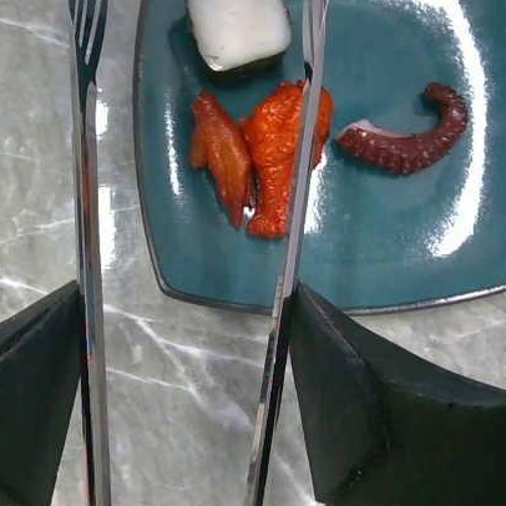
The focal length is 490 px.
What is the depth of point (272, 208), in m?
0.221
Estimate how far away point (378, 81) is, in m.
0.236
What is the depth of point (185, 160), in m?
0.235
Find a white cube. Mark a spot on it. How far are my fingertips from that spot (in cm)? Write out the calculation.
Where the fingertips would meet: pixel (185, 293), depth ≈ 14.9 cm
White cube: pixel (233, 15), depth ≈ 21.3 cm
Forward = object depth - fingertip depth = 21.3 - 14.9 = 6.4 cm
Right of the fingertips ≈ 1.8 cm
Down from the fingertips ≈ -11.3 cm
Distance = sqrt(forward^2 + right^2 + down^2) = sqrt(6.4^2 + 1.8^2 + (-11.3)^2) = 13.1 cm
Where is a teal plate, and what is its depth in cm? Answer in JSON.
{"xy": [419, 234], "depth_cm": 22.6}
